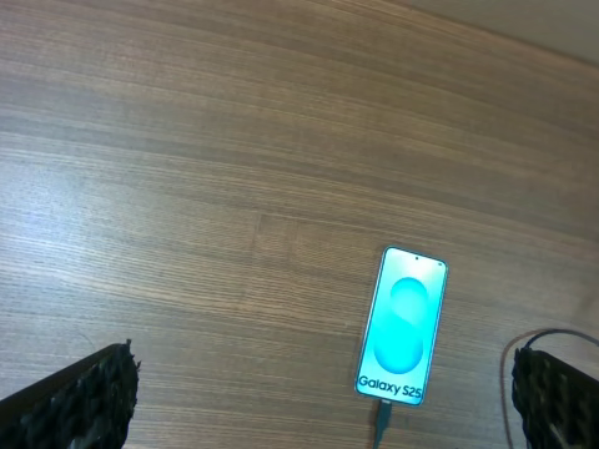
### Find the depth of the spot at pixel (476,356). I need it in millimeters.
405 mm

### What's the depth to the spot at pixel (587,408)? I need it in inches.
2.7 in

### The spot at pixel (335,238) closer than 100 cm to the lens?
Yes

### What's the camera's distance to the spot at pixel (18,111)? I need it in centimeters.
39.9 cm

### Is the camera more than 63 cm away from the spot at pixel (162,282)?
No

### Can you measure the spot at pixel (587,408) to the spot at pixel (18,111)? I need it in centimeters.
47.8 cm

